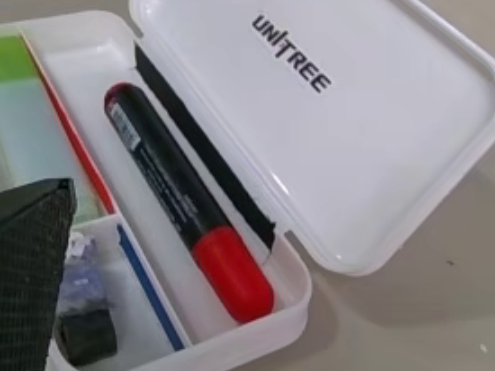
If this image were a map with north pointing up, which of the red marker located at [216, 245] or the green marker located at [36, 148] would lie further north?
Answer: the green marker
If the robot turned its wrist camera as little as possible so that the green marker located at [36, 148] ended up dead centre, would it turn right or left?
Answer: left
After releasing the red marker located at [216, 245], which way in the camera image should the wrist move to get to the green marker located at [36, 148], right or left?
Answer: left
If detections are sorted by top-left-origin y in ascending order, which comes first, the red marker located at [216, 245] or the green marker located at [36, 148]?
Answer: the green marker
